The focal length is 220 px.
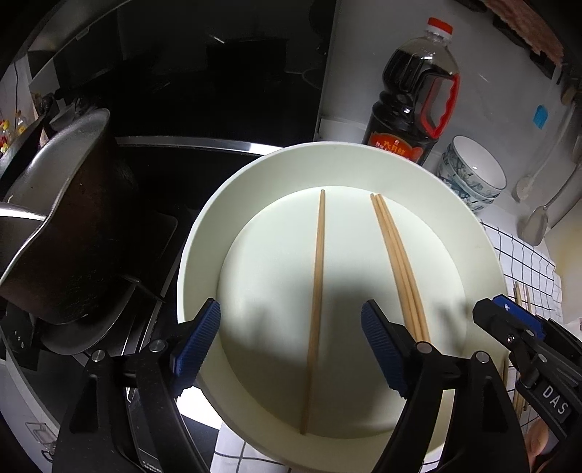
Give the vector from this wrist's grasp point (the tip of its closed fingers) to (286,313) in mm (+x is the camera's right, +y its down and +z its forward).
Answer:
(-4, 24, 49)

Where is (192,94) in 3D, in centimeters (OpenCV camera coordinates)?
(-14.9, -22.5, 26.0)

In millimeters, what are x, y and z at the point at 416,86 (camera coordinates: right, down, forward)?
(143, -180, 178)

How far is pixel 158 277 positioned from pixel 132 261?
5.2cm

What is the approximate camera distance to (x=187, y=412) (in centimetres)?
13.6

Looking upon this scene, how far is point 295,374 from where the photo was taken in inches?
6.03

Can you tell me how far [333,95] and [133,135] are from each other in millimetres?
398

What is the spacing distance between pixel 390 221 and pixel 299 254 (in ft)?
0.37

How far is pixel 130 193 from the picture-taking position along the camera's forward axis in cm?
15.3

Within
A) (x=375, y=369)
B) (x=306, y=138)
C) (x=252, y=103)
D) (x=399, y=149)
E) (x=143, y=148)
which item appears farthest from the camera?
(x=143, y=148)

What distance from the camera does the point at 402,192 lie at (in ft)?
0.80

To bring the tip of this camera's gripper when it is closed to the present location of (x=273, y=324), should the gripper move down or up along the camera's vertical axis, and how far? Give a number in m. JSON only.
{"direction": "down", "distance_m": 0.031}

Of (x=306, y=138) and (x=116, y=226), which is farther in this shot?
(x=306, y=138)

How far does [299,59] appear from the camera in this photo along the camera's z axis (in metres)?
0.20

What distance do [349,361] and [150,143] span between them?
0.46 meters

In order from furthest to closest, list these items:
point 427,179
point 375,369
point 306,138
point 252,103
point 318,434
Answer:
point 306,138
point 252,103
point 427,179
point 375,369
point 318,434

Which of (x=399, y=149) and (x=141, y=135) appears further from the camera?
(x=141, y=135)

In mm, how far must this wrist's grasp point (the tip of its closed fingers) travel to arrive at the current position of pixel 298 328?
56

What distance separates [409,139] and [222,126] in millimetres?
271

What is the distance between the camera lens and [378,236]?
0.23 metres

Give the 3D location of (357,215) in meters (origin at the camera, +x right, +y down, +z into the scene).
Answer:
(0.073, -0.031, 0.239)

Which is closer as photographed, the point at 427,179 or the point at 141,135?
the point at 427,179

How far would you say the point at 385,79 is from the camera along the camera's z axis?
0.645 ft

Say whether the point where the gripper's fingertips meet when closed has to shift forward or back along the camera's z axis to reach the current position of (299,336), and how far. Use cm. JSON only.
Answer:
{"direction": "forward", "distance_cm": 4.0}

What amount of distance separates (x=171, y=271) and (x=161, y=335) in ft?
0.22

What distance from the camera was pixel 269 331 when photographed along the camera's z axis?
171 mm

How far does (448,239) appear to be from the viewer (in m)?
0.22
